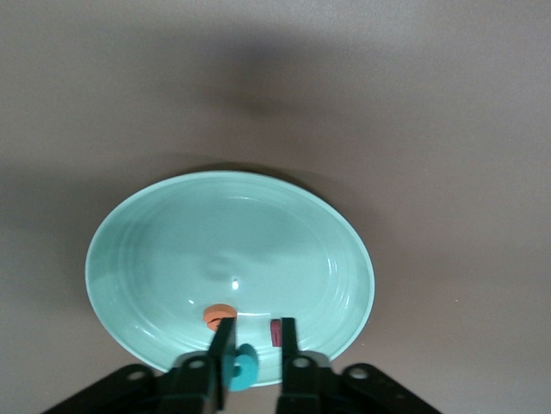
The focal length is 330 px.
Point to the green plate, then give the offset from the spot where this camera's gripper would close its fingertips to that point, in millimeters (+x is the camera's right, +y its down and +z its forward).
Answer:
[258,242], offset (-3, -40, 65)

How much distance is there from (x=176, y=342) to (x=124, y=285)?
70 mm

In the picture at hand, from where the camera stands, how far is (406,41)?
0.18m

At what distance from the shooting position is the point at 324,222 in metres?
0.22

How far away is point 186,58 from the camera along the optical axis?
0.18 metres

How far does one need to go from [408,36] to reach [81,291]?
0.930 feet

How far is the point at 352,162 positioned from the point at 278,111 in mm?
56

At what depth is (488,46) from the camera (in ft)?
0.58

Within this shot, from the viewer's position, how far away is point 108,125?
0.637 ft

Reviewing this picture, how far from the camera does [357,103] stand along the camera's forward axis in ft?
0.63

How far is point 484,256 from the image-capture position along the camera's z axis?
24.9 cm

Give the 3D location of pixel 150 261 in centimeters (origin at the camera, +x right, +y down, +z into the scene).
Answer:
(-9.0, 3.6, 23.4)

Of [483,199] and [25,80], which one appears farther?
[483,199]

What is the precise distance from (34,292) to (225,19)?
246 millimetres

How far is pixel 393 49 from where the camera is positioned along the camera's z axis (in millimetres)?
177

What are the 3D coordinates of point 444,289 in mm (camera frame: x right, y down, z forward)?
(133, 63, 265)

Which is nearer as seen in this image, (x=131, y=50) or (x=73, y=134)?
(x=131, y=50)

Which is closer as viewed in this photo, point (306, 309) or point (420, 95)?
point (420, 95)
